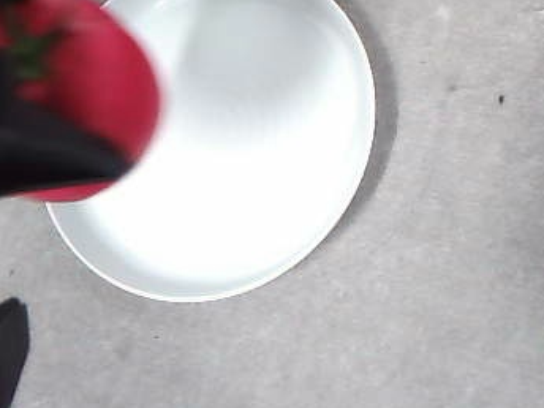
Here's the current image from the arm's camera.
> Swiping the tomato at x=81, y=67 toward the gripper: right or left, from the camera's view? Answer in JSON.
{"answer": "right"}
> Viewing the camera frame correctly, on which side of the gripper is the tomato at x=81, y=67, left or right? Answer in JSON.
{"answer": "left"}
